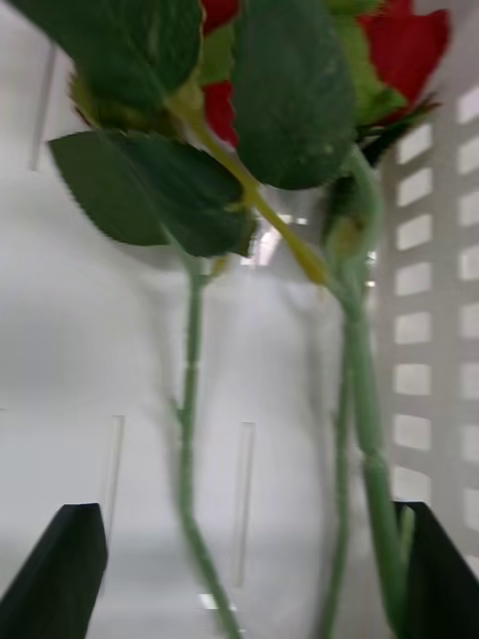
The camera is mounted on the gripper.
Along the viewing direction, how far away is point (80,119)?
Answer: about 17.9 centimeters
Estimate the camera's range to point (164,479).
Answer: about 17.1 centimeters
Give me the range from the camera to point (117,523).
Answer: about 16.4 centimeters
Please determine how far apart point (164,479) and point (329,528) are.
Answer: about 8.4 centimeters
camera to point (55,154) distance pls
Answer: about 17.2 centimeters
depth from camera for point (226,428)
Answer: about 18.1 centimeters
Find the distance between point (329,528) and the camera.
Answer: about 18.7 centimeters
